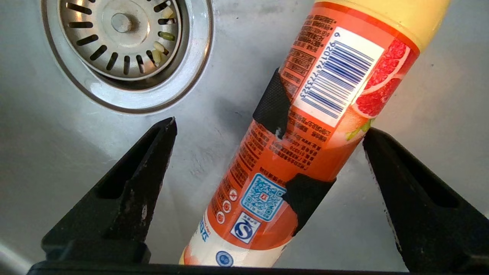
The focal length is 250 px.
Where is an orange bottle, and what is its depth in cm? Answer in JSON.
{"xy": [324, 76], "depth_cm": 10.0}
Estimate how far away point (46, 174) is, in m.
0.19
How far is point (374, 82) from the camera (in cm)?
9.7
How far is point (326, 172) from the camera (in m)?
0.11
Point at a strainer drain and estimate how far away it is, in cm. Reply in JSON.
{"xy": [122, 34], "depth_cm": 16.8}
